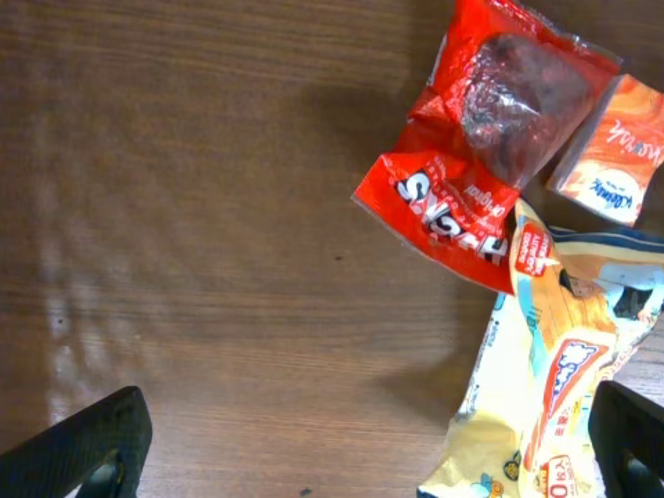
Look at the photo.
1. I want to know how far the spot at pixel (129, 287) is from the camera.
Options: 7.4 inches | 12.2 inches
12.2 inches
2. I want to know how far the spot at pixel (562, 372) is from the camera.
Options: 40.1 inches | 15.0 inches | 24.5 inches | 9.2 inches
9.2 inches
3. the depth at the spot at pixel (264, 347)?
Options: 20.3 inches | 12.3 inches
12.3 inches
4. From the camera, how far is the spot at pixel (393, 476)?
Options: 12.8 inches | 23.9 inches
12.8 inches
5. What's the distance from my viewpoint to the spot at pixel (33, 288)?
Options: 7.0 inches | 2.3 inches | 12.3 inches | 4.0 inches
12.3 inches
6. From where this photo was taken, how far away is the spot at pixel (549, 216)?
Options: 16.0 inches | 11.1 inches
11.1 inches
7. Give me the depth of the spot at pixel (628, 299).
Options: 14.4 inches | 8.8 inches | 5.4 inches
8.8 inches
